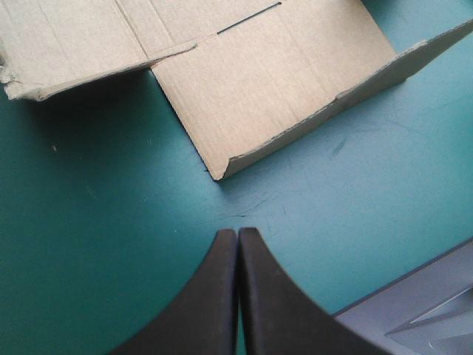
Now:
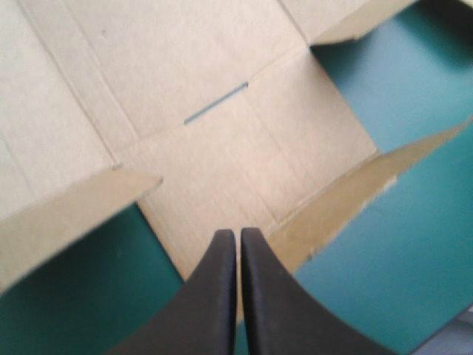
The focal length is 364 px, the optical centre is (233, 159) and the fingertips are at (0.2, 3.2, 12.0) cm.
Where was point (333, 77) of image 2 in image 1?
[368, 3]
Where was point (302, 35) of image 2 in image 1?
out of view
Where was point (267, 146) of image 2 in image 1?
[297, 59]
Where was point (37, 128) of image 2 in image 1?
[82, 23]
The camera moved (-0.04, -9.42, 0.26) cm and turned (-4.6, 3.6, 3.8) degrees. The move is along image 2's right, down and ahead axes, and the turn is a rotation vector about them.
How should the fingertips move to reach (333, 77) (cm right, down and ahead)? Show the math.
Match in image 1: (368, 3)
Lens distortion: small
Corrected for the turn = (368, 3) rotated by (4.6, -3.6, -3.8) degrees = (336, -37)
Shift in y = -37 - 77 = -114 px
Pixels from centre = -37 - 159 = -196 px
Depth = (focal length * move down - pixels from centre * move ahead) / shift = (364 * (-9.42) - (-196) * 0.26) / (-114) = (-3428.88 - (-50.96)) / (-114) = -3377.92 / (-114) = 29.6 cm
Right of the camera = (x - centre x) * depth / focal length = (333 - 233) * 29.6 / 364 = 8.1 cm
Down from the camera = (y - centre y) * depth / focal length = (77 - 159) * 29.6 / 364 = -6.7 cm
Offset = (right, down, depth) - fingertips = (8.1, -6.7, 29.6) - (0.2, 3.2, 12.0) = (7.9, -9.9, 17.6) cm
Between the fingers? no
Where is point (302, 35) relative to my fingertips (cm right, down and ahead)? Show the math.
Match in image 1: out of view, so can't triangulate
Depth ≈ 29.8 cm
Right of the camera ≈ 5.6 cm
Down from the camera ≈ -10.0 cm
Offset = (right, down, depth) - fingertips = (5.6, -10.0, 29.8) - (0.2, 3.2, 12.0) = (5.4, -13.2, 17.8) cm
Between the fingers? no
